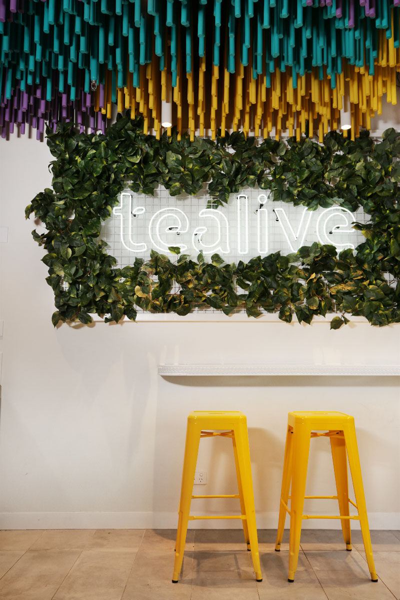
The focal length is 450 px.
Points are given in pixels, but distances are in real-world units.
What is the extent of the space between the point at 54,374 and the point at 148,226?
118 cm

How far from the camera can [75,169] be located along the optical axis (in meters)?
3.08

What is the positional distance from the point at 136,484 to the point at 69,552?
557 millimetres

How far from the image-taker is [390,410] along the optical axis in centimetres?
304

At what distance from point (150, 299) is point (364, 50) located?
6.10 feet

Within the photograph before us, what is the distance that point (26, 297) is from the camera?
10.1 ft

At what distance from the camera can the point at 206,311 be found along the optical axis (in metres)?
3.08

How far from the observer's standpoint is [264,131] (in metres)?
2.94

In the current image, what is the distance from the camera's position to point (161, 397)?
3029mm

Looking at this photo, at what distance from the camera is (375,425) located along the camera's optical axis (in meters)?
3.03

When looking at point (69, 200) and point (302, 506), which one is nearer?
point (302, 506)

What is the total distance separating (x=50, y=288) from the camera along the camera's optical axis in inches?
122

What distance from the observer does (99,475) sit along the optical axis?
298 centimetres

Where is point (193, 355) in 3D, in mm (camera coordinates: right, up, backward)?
(-45, -369, -3051)

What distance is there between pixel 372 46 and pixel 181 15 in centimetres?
95

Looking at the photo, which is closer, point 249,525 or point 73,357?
point 249,525

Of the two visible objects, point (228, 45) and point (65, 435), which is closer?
point (228, 45)

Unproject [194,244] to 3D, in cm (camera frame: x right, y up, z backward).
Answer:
(-4, 38, -312)

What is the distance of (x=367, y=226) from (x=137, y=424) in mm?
2048

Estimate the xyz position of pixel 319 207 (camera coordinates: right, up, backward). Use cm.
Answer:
(83, 64, -316)

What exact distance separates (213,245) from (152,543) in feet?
6.25
